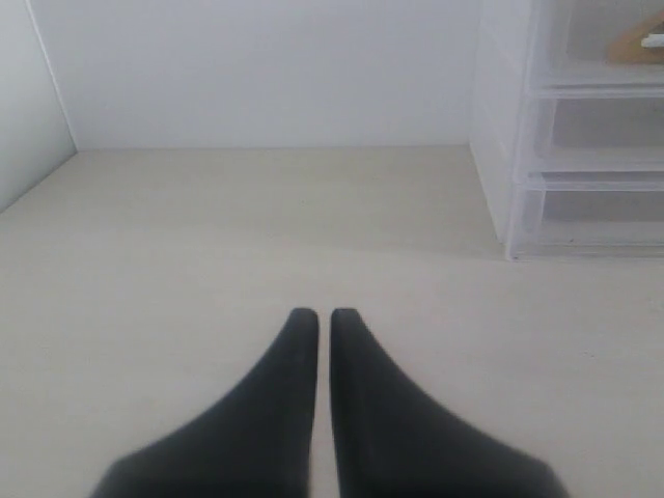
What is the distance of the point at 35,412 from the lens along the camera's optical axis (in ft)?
1.09

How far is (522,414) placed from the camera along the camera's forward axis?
1.026 feet

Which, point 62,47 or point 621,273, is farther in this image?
point 62,47

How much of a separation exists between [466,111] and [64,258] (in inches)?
18.43

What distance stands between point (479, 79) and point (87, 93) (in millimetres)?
471

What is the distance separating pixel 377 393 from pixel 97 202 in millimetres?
564

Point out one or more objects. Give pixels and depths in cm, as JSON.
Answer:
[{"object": "table", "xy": [209, 239], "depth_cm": 49.7}]

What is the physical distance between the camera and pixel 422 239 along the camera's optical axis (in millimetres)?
479

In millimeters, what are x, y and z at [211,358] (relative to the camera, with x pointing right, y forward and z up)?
(-84, 363, -94)

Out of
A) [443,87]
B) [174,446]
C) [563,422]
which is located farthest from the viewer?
[443,87]

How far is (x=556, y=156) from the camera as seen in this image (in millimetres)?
404

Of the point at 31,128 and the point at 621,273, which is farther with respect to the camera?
the point at 31,128

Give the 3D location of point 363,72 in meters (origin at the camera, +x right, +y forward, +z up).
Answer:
(0.040, 0.602, 0.181)

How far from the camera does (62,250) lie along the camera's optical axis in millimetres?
494

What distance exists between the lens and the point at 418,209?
527 mm

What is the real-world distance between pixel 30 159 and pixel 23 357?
0.33 meters

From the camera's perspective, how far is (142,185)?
23.81 inches

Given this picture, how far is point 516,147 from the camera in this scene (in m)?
0.41
